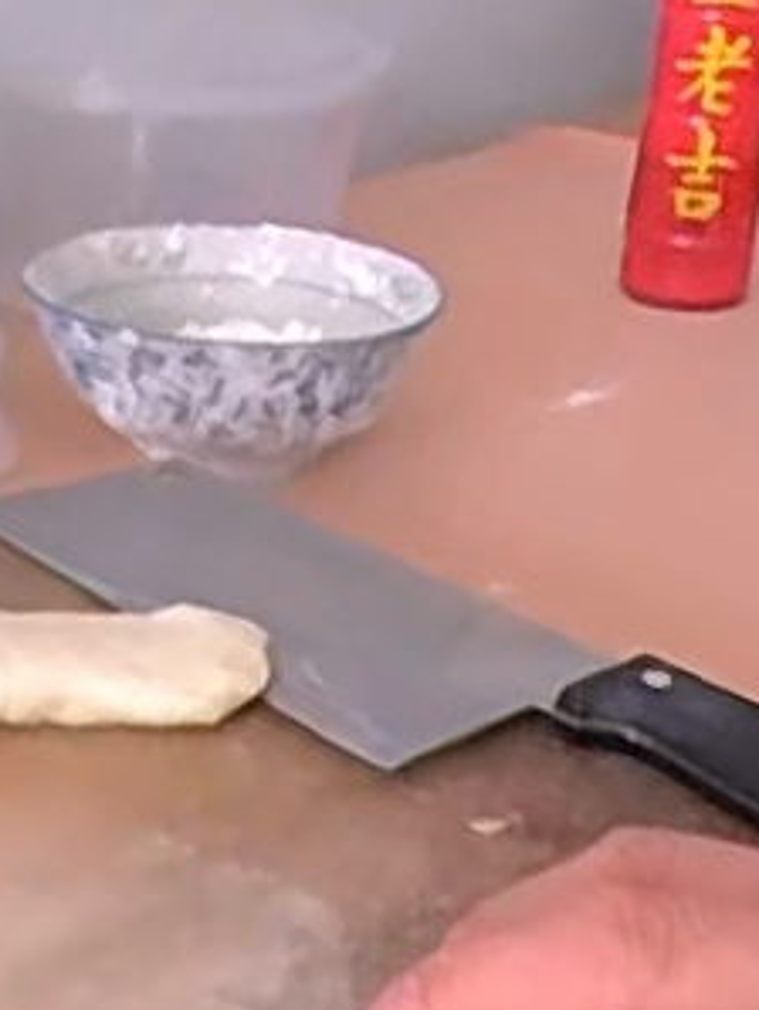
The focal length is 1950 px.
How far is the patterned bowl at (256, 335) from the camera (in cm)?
71.3
